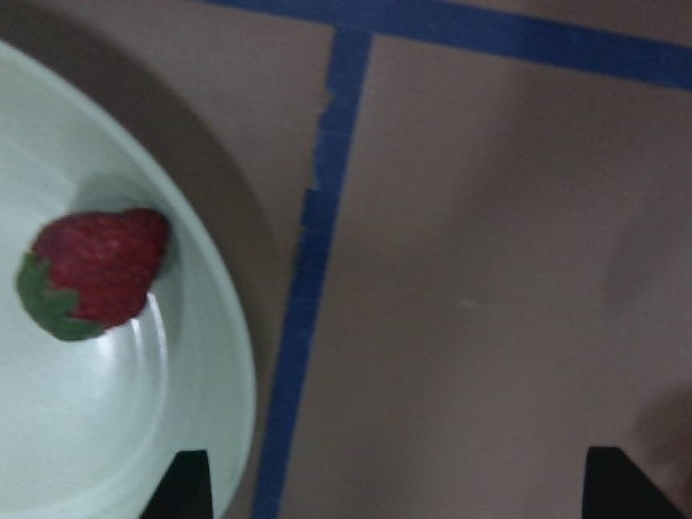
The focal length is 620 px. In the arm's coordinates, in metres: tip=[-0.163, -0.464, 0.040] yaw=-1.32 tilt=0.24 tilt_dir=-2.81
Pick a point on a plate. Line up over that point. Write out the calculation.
Plate: pixel (48, 439)
Spot straight below the gripper: (387, 382)
Offset right in the picture ≈ -0.109 m
Offset up in the picture ≈ -0.014 m
Picture right, in the arm's axes = (cos(yaw), sin(yaw)) = (cos(-1.32), sin(-1.32)) = (0.248, -0.969)
Picture up, in the arm's axes = (-sin(yaw), cos(yaw)) = (0.969, 0.248)
Move = offset right · picture right + offset up · picture up = -0.109 · (0.248, -0.969) + (-0.014) · (0.969, 0.248) = (-0.041, 0.102) m
Goal = tip + move = (-0.163, -0.464) + (-0.041, 0.102) = (-0.204, -0.362) m
Distance to move = √((-0.041)² + 0.102²) = 0.110 m
Lined up already (within 0.02 m)? 0.110 ≥ 0.02, so no
